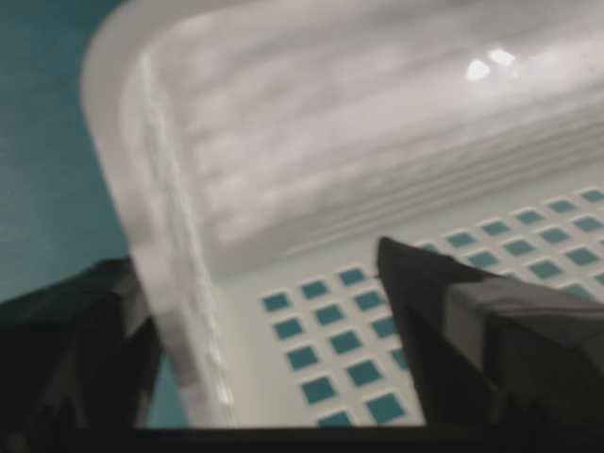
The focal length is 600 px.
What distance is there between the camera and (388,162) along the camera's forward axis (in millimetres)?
233

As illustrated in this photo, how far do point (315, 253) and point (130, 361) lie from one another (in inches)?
4.72

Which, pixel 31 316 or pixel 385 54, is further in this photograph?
pixel 385 54

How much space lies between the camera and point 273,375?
196mm

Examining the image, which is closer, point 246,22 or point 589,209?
point 246,22

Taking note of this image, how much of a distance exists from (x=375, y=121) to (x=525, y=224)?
0.070m

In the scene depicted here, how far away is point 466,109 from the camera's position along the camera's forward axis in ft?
0.762

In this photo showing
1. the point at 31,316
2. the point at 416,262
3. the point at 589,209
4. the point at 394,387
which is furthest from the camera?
the point at 589,209

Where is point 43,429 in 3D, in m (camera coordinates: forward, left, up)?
(0.085, 0.036, -0.029)

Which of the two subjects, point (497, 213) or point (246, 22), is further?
point (497, 213)

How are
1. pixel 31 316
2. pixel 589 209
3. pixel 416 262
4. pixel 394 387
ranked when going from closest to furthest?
pixel 31 316, pixel 416 262, pixel 394 387, pixel 589 209

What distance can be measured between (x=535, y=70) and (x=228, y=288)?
0.146 metres

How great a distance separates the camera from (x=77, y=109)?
7.83 inches

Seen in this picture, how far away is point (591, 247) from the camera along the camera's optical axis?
216 mm

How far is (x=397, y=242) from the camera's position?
0.510 feet

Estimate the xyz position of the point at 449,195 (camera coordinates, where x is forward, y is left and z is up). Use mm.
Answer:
(246, -63, 12)

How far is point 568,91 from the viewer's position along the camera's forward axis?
0.794ft

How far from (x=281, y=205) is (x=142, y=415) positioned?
11.5 cm

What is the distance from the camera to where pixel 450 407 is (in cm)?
12.6

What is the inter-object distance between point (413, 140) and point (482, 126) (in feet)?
0.099

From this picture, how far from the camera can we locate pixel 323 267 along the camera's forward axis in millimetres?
235

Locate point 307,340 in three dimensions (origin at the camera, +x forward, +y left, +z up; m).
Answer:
(0.206, -0.004, -0.040)

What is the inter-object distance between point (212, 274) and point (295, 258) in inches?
1.34
